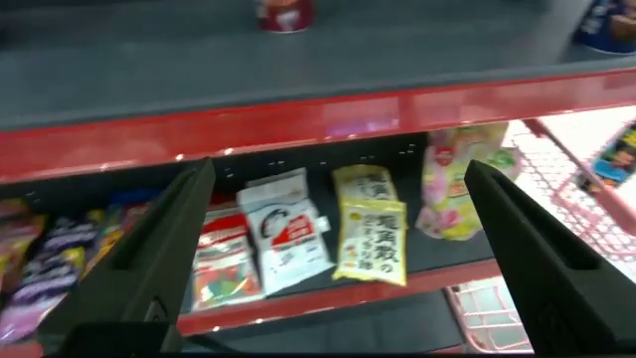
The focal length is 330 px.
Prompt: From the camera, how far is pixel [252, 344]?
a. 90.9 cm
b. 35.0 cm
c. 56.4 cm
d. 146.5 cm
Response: a

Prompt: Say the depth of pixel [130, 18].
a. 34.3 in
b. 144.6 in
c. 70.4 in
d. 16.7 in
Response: d

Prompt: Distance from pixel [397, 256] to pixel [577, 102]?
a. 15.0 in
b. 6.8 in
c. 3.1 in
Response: a

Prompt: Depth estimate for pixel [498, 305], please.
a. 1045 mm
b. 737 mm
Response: a

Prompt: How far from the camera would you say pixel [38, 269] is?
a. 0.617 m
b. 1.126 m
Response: a

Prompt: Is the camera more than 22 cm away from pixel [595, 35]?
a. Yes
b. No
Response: a

